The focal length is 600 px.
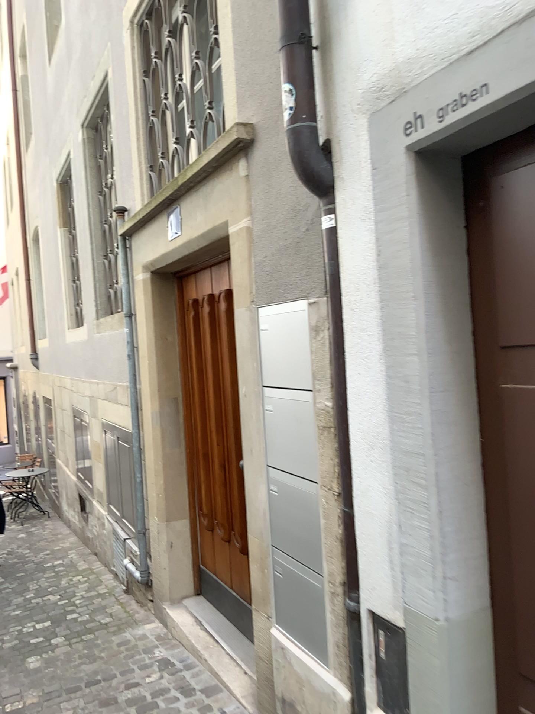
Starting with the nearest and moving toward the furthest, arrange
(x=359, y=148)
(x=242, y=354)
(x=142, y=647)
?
(x=359, y=148)
(x=242, y=354)
(x=142, y=647)

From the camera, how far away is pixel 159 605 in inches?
160

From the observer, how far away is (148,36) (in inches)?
145

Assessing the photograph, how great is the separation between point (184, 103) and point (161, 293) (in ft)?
3.85

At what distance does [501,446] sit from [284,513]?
3.29ft

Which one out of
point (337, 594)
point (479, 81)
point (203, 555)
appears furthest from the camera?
point (203, 555)

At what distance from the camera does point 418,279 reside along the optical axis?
1.51 meters

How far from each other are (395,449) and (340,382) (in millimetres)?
324

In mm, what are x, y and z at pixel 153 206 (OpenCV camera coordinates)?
(-656, -844, 3396)

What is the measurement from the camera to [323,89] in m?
1.80

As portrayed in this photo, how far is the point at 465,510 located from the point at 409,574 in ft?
0.75

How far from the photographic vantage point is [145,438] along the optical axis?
387 cm

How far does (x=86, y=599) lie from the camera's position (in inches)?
178

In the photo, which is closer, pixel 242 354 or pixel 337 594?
pixel 337 594

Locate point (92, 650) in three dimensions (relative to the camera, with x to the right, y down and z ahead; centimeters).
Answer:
(-107, 178, 361)

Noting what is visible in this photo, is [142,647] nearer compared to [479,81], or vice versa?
[479,81]

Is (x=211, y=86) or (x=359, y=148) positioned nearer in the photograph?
(x=359, y=148)

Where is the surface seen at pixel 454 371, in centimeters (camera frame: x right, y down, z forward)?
(48, 4, 155)

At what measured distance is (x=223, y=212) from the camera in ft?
8.52

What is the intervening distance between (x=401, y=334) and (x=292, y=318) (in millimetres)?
624

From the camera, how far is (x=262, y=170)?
2.27 metres

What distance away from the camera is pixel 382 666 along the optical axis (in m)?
1.74

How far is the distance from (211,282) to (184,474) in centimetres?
134
